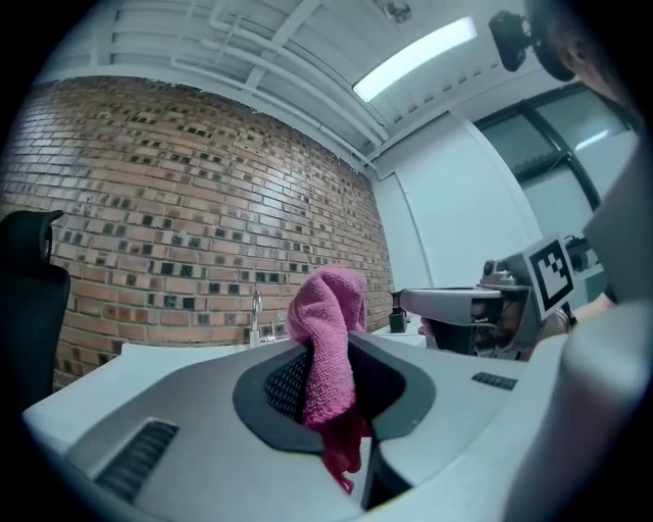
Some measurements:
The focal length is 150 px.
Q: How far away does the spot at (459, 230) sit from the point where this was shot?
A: 1103 millimetres.
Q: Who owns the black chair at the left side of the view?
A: The photo doesn't show who owns the chair, so I can't tell.
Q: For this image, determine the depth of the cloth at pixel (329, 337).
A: 87 millimetres.
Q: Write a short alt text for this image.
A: Fisheye view of a gripper holding a pink cloth in a room with a brick wall and a white ceiling.
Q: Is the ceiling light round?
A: No, it's a long rectangular light.
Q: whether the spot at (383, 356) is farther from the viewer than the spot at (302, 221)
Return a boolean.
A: False
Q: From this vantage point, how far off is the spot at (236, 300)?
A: 577 millimetres.
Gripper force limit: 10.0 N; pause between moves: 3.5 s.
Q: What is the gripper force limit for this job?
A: The gripper force limit is 10.0 N.
